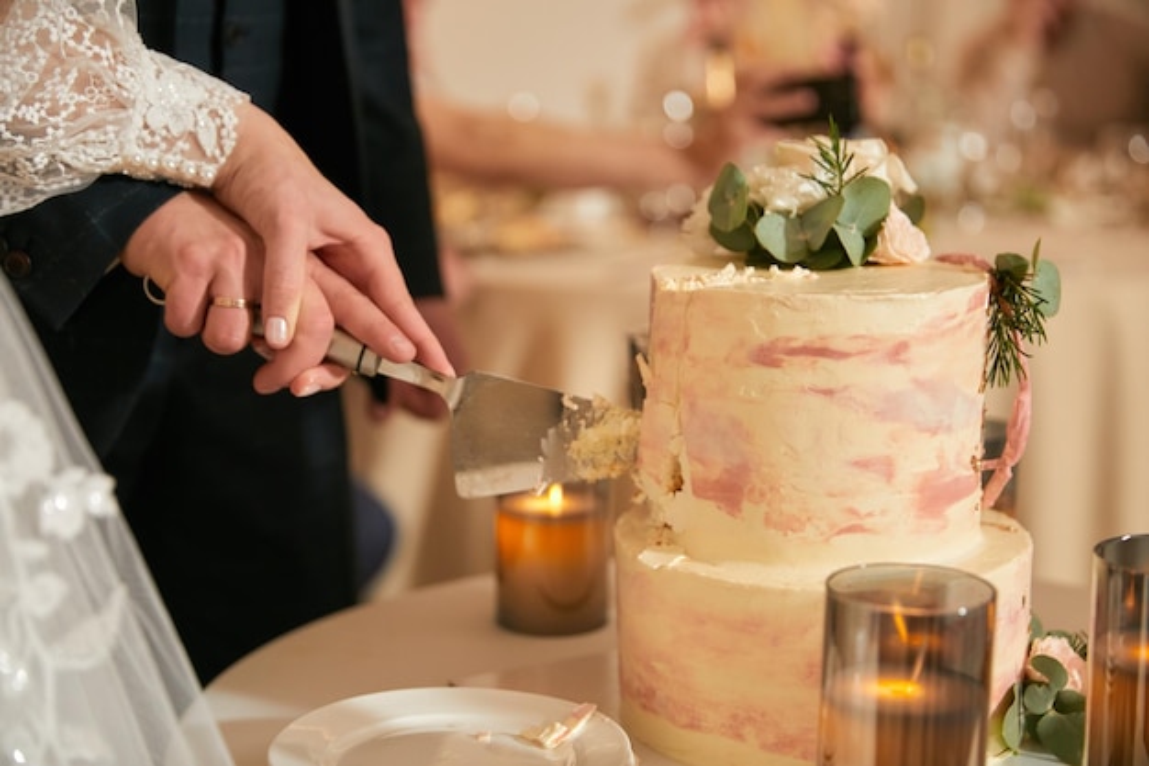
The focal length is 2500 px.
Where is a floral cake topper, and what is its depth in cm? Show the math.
Location: (859, 232)
Edge pixels: (720, 173), (1054, 309)
Size in the image = sqrt((1054 - 720)**2 + (309 - 173)**2) = 361 px
Physical size ~ 18.0 cm
Distance from the camera = focal length * physical size / size in the image = 2500 * 18.0 / 361 = 124.7 cm
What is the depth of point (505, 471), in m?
1.301
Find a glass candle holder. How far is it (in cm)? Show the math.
Location: (553, 561)
Edge pixels: (547, 634), (557, 485)
Size in the image = sqrt((557 - 547)**2 + (634 - 485)**2) = 149 px
Physical size ~ 8.6 cm
Distance from the camera = focal length * physical size / size in the image = 2500 * 8.6 / 149 = 144.3 cm
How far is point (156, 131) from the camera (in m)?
1.315
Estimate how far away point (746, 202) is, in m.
1.257
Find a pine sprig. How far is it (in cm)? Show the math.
Location: (1019, 313)
Edge pixels: (999, 386), (1039, 241)
Size in the image = sqrt((1039 - 999)**2 + (386 - 241)**2) = 150 px
Physical size ~ 7.5 cm
Distance from the camera = focal length * physical size / size in the image = 2500 * 7.5 / 150 = 125.0 cm
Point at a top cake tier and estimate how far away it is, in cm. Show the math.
Location: (815, 414)
Edge pixels: (643, 421), (981, 406)
Size in the image = sqrt((981 - 643)**2 + (421 - 406)**2) = 338 px
Physical size ~ 16.1 cm
Distance from the camera = focal length * physical size / size in the image = 2500 * 16.1 / 338 = 119.1 cm
